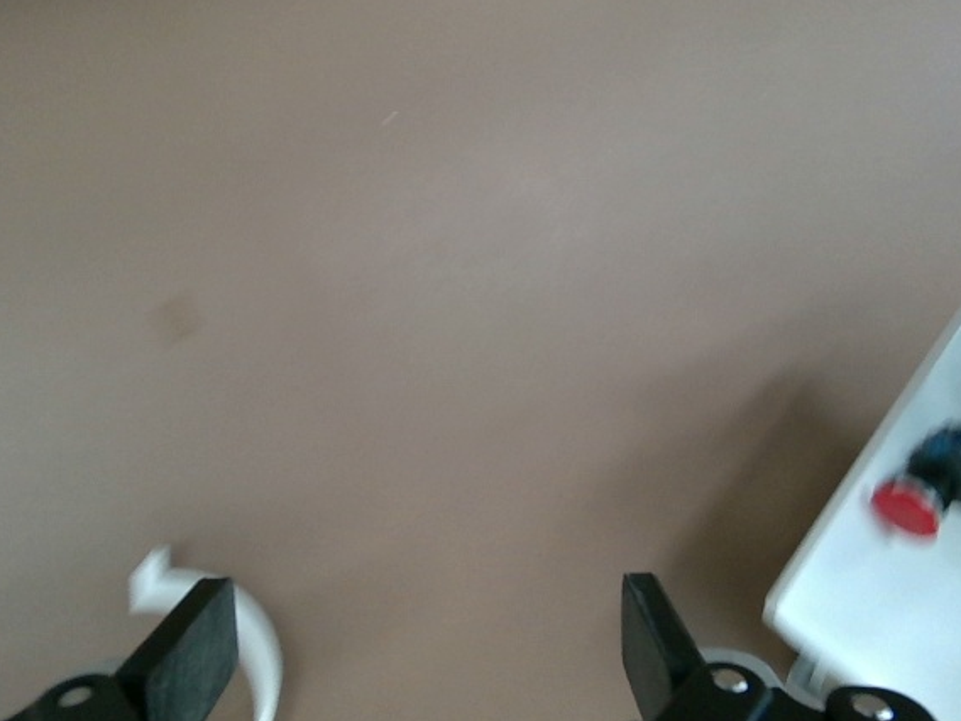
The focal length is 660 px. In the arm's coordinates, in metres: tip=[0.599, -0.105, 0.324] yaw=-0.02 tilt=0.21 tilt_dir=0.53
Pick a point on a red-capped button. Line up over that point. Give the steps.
Red-capped button: pixel (899, 503)
Where the gripper would land: (381, 436)
Error right in the picture ≈ 0.307 m
Error up in the picture ≈ -0.036 m
Picture right, in the arm's axes = (cos(yaw), sin(yaw)) = (cos(-0.02), sin(-0.02)) = (1.000, -0.020)
Picture up, in the arm's axes = (-sin(yaw), cos(yaw)) = (0.020, 1.000)
Move = error right × picture right + error up × picture up = 0.307 × (1.000, -0.020) + (-0.036) × (0.020, 1.000) = (0.306, -0.042) m
Target = tip + move = (0.599, -0.105) + (0.306, -0.042) = (0.905, -0.147) m
Length of the move = √(0.306² + (-0.042)²) = 0.309 m
Already lined up (within 0.02 m)? 0.309 ≥ 0.02, so no
